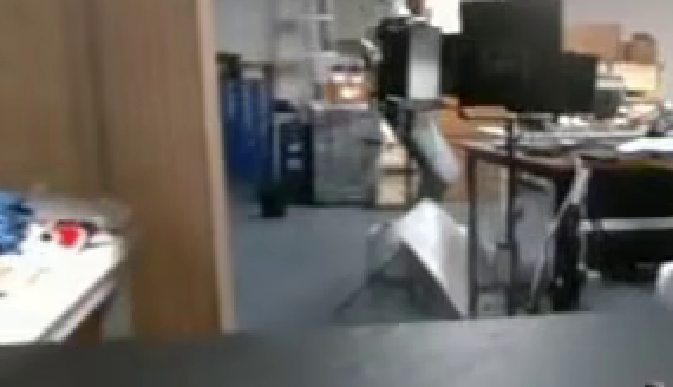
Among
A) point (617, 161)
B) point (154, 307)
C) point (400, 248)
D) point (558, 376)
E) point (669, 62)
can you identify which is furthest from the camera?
point (669, 62)

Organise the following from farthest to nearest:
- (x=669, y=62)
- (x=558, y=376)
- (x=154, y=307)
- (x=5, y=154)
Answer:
(x=669, y=62) → (x=5, y=154) → (x=154, y=307) → (x=558, y=376)

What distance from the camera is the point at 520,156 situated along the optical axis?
2.428 meters

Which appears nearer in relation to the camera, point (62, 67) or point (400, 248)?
point (62, 67)

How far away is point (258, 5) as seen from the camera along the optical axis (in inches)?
307.30

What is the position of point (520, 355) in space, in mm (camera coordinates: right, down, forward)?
(133, 116, 542)

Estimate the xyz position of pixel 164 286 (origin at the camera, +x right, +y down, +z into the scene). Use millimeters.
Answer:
(-237, 133, 1158)

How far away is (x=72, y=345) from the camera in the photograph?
0.613 metres

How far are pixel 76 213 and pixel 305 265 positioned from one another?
331.6 centimetres

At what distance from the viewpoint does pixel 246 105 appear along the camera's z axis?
7.774 meters

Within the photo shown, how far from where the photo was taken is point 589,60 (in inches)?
158.10

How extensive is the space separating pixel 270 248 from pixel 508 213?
103.91 inches

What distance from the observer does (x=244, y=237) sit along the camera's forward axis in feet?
17.051

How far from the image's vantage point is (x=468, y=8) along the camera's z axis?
2.301 meters

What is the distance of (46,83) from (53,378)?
3.064 ft

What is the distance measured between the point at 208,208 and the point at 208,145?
0.272 ft

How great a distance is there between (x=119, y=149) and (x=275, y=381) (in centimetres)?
89.2

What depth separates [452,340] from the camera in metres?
0.578

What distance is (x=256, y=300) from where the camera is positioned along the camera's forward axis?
3.722 meters

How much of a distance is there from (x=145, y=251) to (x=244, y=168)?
668.9cm

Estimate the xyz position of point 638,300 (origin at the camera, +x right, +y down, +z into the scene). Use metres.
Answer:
(1.383, 0.491, 3.369)

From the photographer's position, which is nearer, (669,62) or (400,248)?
(400,248)

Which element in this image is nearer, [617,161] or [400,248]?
[617,161]
